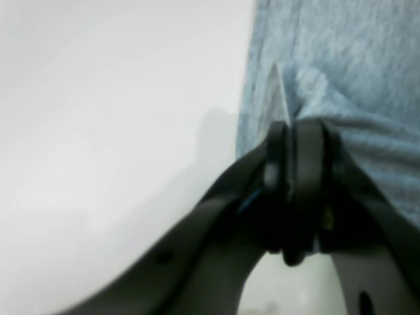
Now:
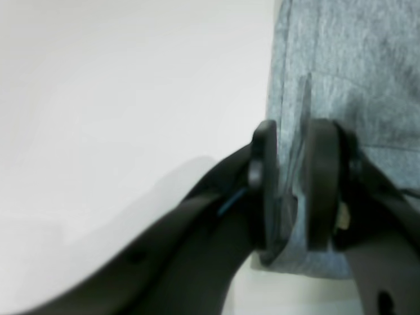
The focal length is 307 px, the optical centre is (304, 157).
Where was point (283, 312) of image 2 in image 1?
hidden
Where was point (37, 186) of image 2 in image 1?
[120, 14]
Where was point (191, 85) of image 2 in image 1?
out of view
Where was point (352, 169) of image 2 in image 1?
on the gripper
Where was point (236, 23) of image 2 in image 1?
out of view
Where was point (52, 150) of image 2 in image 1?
out of view
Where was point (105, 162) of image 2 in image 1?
out of view
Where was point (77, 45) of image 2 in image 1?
out of view
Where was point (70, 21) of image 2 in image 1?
out of view
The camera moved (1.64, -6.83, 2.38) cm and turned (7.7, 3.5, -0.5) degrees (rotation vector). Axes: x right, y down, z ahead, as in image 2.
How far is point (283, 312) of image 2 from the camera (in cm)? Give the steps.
Match in image 1: hidden, so can't triangulate
Estimated depth ≈ 16.6 cm
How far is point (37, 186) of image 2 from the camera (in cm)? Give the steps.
Match in image 1: (120, 14)
Lens distortion: small
With the camera's turn undone = (120, 14) rotated by (-7.7, -3.5, 0.5) degrees = (105, 56)
Disparity in y = 56 - 186 = -130 px
Pixels from centre = 56 - 157 = -101 px
Depth = (focal length × move down - pixels from centre × move ahead) / disparity = (307 × (-6.83) - (-101) × 2.38) / (-130) = (-2096.81 - (-240.38)) / (-130) = -1856.43 / (-130) = 14.3 cm
